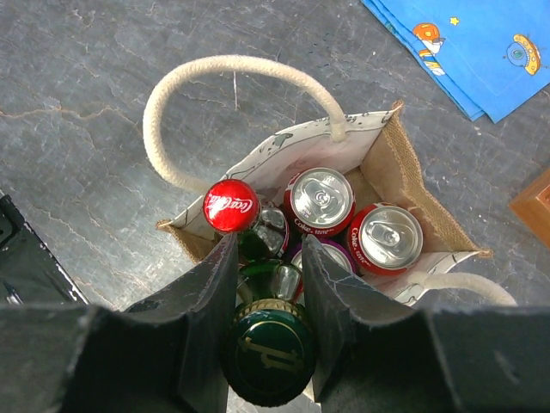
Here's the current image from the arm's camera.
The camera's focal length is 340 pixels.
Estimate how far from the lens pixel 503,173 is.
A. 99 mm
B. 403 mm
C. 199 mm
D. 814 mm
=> B.
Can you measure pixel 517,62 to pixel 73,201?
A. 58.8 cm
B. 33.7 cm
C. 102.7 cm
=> A.
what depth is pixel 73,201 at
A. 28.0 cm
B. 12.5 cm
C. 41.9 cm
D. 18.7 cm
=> C.
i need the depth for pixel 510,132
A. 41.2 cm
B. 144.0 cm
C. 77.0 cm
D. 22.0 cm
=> A.
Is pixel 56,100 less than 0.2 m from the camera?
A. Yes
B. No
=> B.
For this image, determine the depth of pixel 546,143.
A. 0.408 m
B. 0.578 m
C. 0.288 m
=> A.
